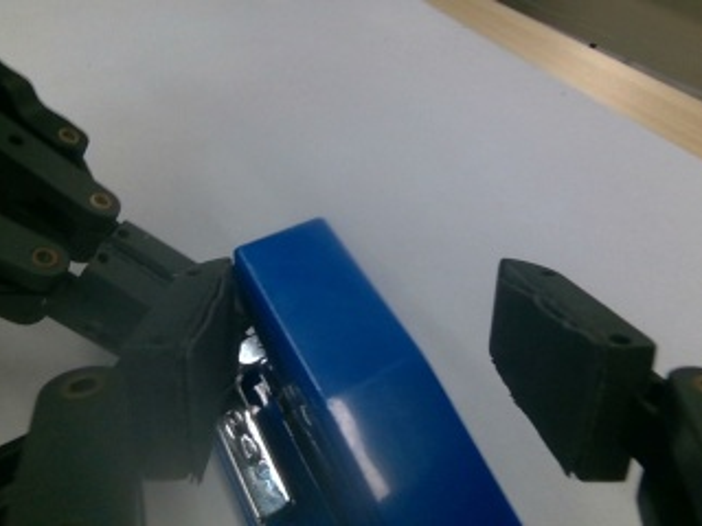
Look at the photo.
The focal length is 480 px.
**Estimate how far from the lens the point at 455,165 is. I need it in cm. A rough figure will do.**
22 cm

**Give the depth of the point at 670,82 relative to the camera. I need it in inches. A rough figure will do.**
47 in

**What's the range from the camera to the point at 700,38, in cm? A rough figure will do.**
111 cm

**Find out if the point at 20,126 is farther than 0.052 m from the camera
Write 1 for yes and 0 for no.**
1

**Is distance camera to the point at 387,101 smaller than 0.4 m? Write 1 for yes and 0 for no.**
1

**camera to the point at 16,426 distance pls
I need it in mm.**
128 mm

